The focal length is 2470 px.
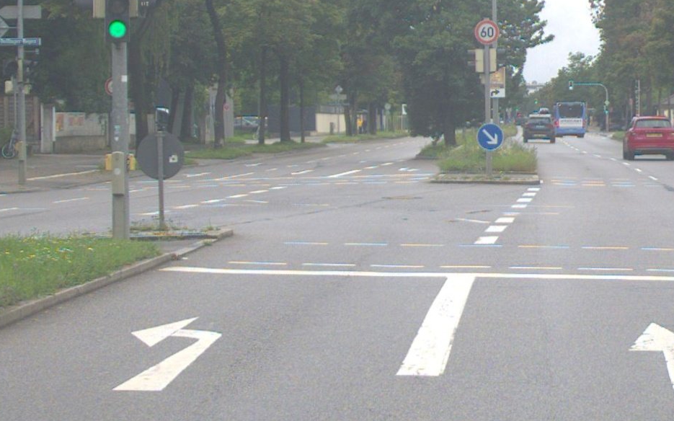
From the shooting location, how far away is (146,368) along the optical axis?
14556 mm

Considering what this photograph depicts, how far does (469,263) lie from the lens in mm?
25091

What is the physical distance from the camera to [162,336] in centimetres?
1682

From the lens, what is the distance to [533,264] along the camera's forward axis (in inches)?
984

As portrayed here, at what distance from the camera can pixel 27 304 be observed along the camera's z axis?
17633 millimetres

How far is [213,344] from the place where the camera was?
16325mm

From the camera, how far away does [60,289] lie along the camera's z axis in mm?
19049

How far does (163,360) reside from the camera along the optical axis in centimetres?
1506
